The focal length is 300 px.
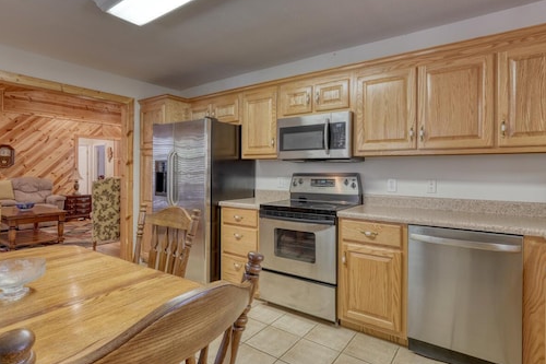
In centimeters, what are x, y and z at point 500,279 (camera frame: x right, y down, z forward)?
(131, 55, 174)

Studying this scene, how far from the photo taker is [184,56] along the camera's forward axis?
3071 millimetres

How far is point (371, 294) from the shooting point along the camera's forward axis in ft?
7.21

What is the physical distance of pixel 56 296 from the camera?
3.57 feet

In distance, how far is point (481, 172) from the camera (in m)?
2.27

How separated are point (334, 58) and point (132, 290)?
8.85 ft

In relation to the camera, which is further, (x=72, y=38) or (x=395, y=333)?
(x=72, y=38)

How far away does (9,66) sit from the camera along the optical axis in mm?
2889

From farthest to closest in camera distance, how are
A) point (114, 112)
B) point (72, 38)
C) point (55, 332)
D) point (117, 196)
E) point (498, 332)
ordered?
point (114, 112), point (117, 196), point (72, 38), point (498, 332), point (55, 332)

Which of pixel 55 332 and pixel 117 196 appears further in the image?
pixel 117 196

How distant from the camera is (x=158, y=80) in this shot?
3.91 metres

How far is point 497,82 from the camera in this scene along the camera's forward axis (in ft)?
6.42

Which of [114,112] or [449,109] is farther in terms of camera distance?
[114,112]

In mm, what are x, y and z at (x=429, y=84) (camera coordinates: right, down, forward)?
(1157, -720, 2193)

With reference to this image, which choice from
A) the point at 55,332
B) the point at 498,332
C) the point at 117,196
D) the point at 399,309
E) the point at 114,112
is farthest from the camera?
the point at 114,112

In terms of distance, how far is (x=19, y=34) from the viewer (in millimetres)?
2614

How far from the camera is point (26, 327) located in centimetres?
87

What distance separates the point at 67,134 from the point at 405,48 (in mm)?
8350

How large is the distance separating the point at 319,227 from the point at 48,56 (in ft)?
10.6

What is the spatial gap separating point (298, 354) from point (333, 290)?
0.52 metres

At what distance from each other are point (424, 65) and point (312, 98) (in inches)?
37.1

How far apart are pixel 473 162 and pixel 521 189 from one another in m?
0.35

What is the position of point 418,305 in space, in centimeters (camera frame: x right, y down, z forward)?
(96, 81, 202)
